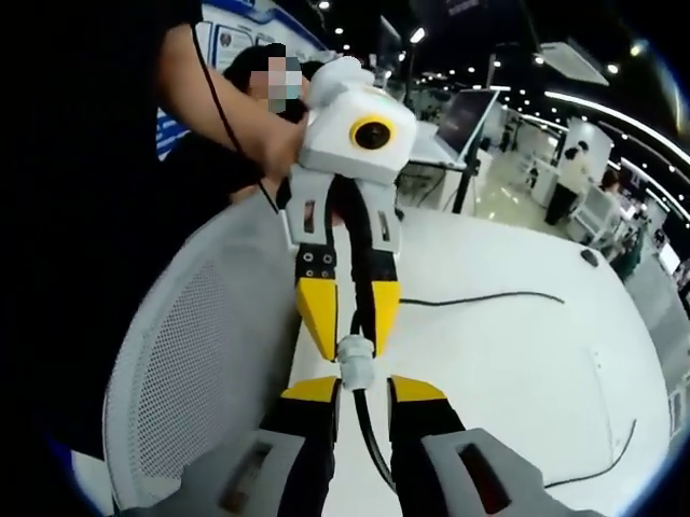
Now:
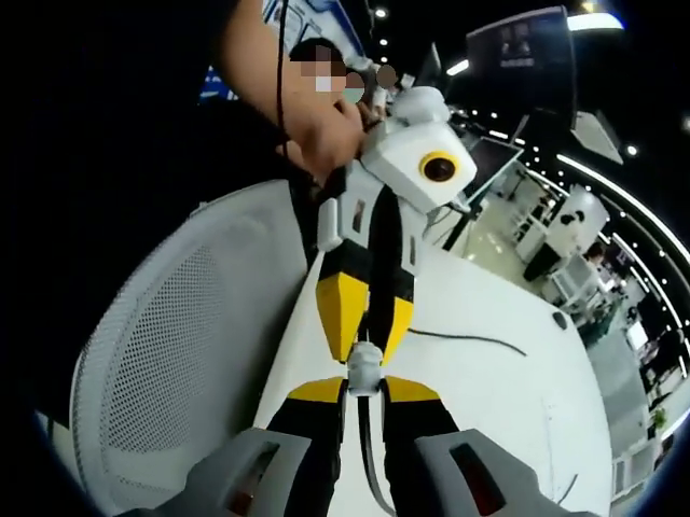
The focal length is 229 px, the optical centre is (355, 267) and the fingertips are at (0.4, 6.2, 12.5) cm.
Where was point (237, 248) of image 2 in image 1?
[232, 265]
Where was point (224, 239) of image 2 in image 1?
[217, 261]
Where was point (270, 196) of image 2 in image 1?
[249, 211]
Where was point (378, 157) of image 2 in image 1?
[310, 149]
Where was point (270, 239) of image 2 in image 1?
[263, 250]
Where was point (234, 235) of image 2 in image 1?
[225, 255]
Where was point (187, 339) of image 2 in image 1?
[204, 356]
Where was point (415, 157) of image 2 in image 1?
[343, 133]
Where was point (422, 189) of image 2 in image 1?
[365, 161]
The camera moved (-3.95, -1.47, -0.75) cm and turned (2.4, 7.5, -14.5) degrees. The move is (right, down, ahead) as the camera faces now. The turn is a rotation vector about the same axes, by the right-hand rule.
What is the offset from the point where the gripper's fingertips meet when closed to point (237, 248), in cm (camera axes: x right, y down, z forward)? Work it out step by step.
Match in image 1: (232, 265)
Lens distortion: small
Corrected for the turn = (232, 265) rotated by (-2.4, -7.5, 14.5) degrees = (195, 238)
Shift in x = 195 - 237 = -42 px
Pixels from centre = 195 - 355 = -160 px
Depth = (focal length × move right - pixels from centre × move ahead) / shift = (229 × (-3.95) - (-160) × (-0.75)) / (-42) = (-904.55 - 120) / (-42) = -1024.55 / (-42) = 24.4 cm
Right of the camera ≈ -14.0 cm
Down from the camera ≈ -2.3 cm
Offset = (right, down, depth) - fingertips = (-14.0, -2.3, 24.4) - (0.4, 6.2, 12.5) = (-14.4, -8.5, 11.9) cm
Is that point where the fingertips would close? no
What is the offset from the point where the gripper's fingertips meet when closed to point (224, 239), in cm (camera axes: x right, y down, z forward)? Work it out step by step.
Match in image 1: (217, 261)
Lens distortion: too large to triangulate
Estimated depth ≈ 23.1 cm
Right of the camera ≈ -15.1 cm
Down from the camera ≈ -3.2 cm
Offset = (right, down, depth) - fingertips = (-15.1, -3.2, 23.1) - (0.4, 6.2, 12.5) = (-15.5, -9.4, 10.6) cm
Is that point where the fingertips would close? no
